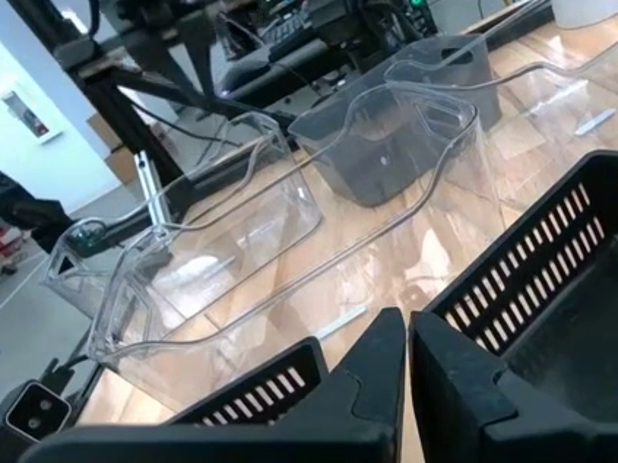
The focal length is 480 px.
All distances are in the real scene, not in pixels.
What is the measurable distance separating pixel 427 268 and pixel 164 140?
589 mm

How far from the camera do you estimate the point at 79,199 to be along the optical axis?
4.361m

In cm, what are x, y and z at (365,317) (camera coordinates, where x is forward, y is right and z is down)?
(32.9, 4.1, 6.0)

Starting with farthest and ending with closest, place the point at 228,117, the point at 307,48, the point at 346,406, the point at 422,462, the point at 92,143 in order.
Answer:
the point at 92,143 > the point at 307,48 > the point at 228,117 > the point at 422,462 > the point at 346,406

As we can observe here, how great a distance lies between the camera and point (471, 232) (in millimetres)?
343

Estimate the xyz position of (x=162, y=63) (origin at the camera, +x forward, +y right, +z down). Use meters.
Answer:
(0.433, -0.125, -0.146)

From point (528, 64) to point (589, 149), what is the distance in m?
0.191

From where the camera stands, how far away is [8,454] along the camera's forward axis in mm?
395

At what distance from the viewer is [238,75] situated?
1.128m

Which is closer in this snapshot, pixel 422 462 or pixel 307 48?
pixel 422 462

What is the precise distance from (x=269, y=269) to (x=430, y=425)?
39.1cm

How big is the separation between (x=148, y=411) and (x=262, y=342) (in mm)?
126

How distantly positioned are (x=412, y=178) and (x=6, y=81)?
172.48 inches

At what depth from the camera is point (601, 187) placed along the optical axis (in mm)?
246

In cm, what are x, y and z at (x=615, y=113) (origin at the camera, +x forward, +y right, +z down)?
(37.0, 25.7, -10.0)

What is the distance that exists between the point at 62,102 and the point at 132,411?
4.272 m

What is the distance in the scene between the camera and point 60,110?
13.429 feet

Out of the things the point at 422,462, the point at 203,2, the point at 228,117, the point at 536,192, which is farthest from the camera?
the point at 228,117

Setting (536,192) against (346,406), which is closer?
(346,406)

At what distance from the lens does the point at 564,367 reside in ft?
0.715

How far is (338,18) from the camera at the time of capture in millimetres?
640

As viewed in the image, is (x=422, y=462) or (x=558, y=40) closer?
(x=422, y=462)

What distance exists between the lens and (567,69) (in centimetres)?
47.3
